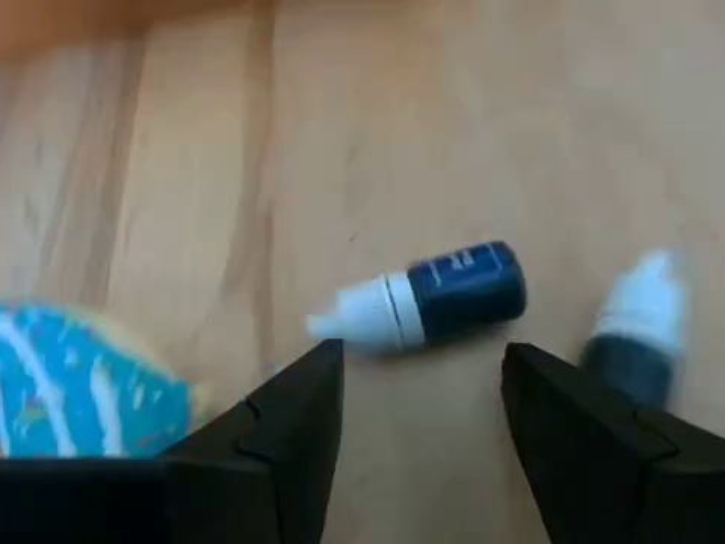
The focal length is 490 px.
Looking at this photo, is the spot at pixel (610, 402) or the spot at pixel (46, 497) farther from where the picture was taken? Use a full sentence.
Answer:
Of the spot at pixel (610, 402) and the spot at pixel (46, 497), the one sitting further away is the spot at pixel (610, 402).
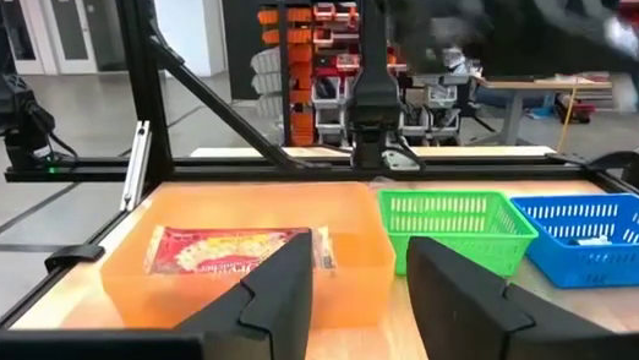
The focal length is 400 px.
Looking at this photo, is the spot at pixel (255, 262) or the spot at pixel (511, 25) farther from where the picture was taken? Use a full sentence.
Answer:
Of the spot at pixel (255, 262) and the spot at pixel (511, 25), the one sitting further away is the spot at pixel (255, 262).
